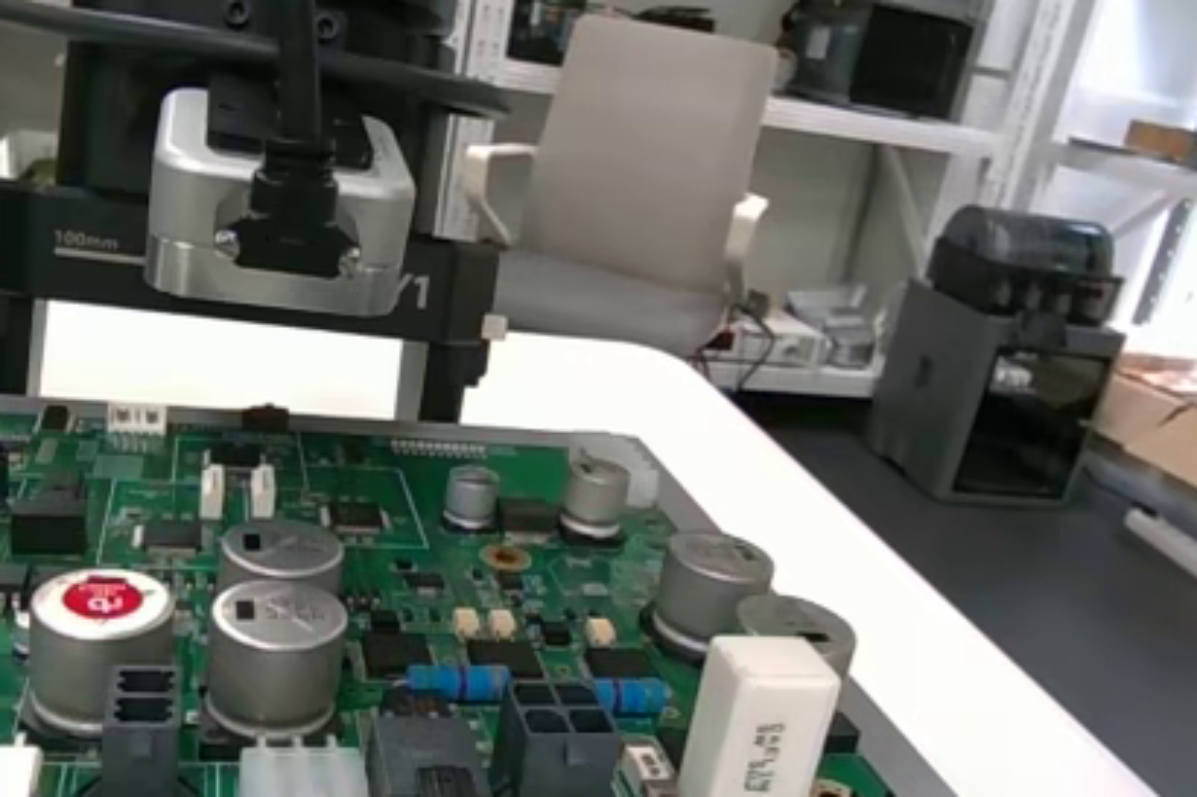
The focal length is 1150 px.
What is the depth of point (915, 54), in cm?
280.6
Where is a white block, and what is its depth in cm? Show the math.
Position in the image: (757, 737)
Opposite edges: (691, 727), (819, 759)
Apparent span = sqrt((819 - 691)^2 + (759 - 727)^2) = 132 px
Real span ≈ 1.6 cm
Distance = focal length * real span / apparent span = 1150 * 1.6 / 132 = 13.9 cm
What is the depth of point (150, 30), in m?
0.21
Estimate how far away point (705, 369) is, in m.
2.96
